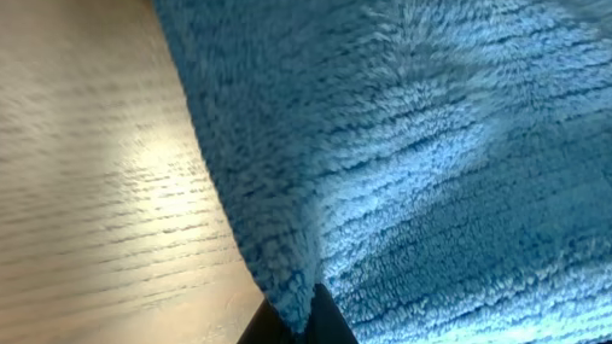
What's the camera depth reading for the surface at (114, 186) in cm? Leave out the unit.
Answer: 13.2
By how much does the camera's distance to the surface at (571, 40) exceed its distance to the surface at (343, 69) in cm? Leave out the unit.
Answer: 2.5
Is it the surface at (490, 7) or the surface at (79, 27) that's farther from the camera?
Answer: surface at (490, 7)
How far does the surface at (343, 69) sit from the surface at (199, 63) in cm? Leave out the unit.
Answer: 4.6
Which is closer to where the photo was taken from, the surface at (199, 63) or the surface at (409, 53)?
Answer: surface at (199, 63)
